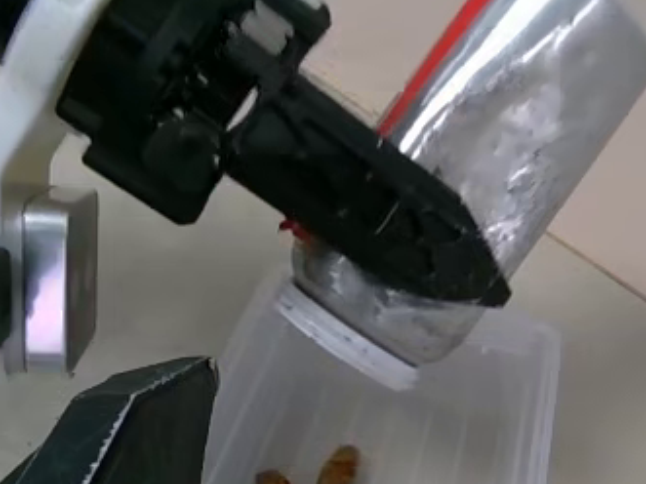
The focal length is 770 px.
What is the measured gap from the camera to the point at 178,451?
0.086m

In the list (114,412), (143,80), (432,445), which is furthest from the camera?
(432,445)

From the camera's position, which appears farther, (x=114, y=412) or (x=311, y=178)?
(x=311, y=178)

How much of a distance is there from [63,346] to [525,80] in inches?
4.82

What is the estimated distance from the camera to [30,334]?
171 mm

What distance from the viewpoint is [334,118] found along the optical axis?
0.170m

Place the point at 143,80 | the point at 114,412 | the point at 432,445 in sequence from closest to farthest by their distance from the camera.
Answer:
the point at 114,412 < the point at 143,80 < the point at 432,445

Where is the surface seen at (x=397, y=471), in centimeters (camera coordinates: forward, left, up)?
(25.0, -2.5, -7.6)

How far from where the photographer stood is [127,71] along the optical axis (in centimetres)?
15.9

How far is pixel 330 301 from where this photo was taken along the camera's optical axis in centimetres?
19.2

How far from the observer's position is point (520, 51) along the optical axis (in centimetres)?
18.4

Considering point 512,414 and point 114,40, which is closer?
point 114,40

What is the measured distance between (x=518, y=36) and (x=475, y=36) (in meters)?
0.010

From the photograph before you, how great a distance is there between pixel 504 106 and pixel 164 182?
0.081m

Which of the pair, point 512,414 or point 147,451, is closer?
point 147,451

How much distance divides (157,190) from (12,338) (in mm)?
45

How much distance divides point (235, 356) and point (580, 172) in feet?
0.475

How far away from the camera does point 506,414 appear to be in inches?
10.52

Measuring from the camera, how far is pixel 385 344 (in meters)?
0.193

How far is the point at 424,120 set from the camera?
18.7cm

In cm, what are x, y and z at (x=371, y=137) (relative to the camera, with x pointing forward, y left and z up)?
(17.2, -1.1, 2.3)

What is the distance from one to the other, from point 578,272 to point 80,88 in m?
0.238

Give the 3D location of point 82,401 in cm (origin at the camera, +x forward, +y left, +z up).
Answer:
(7.7, 2.3, -1.6)
